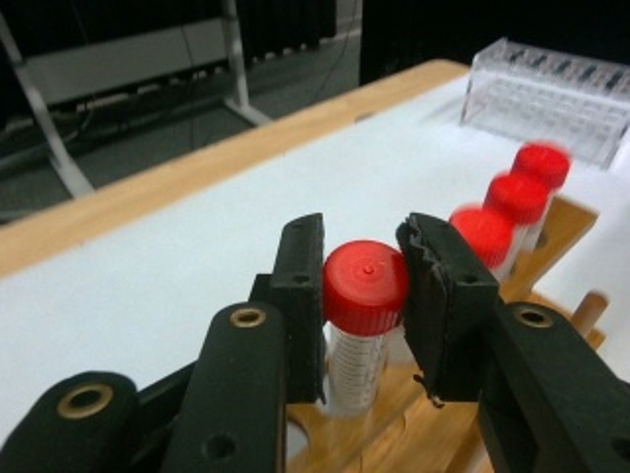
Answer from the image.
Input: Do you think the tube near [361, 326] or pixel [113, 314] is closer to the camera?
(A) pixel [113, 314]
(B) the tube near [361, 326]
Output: (B) the tube near [361, 326]
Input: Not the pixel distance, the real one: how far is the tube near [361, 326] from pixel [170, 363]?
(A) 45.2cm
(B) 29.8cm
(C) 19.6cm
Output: (C) 19.6cm
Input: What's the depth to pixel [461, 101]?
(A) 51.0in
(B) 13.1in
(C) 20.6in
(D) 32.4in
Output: (C) 20.6in
